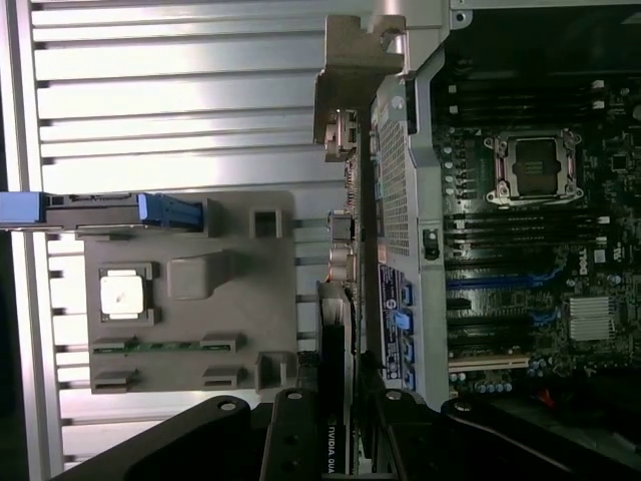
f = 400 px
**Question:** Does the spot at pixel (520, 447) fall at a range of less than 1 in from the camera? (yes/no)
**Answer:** No

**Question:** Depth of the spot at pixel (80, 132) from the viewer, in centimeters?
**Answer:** Roughly 41.5 cm

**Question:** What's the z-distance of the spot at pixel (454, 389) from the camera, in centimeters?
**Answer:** Roughly 40.4 cm

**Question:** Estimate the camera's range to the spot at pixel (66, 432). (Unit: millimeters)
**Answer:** Roughly 421 mm

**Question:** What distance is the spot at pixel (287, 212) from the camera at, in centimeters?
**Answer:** Roughly 41.7 cm

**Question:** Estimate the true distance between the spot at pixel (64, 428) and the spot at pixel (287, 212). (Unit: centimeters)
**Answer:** Roughly 33.6 cm

